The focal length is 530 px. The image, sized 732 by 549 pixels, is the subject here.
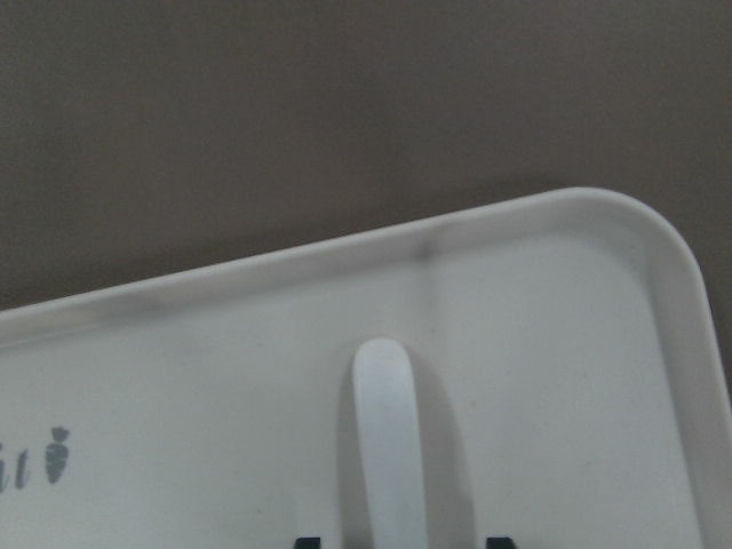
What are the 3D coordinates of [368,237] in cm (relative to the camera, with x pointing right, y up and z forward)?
(0.1, 1.2, 15.5)

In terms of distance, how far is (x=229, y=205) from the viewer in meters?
0.163

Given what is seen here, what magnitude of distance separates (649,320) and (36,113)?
0.648 ft

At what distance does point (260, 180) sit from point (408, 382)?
76 mm

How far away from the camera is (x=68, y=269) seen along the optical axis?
0.535 feet

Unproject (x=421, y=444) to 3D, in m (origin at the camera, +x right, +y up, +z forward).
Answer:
(0.016, -0.050, 0.160)

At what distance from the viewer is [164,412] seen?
6.32 inches

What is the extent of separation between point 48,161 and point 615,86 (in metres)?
0.176

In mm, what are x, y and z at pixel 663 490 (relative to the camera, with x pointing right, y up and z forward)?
(89, -64, 159)

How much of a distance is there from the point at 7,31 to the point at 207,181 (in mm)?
78

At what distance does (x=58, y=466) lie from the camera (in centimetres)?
16.0

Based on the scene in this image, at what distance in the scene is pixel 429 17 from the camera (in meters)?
0.163

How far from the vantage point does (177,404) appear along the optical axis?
0.527 feet

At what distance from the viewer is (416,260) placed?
16.1 centimetres

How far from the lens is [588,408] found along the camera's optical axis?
0.524ft

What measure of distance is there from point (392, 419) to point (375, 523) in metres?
0.031

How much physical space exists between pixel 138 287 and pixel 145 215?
0.94 inches

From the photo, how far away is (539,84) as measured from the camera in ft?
0.534
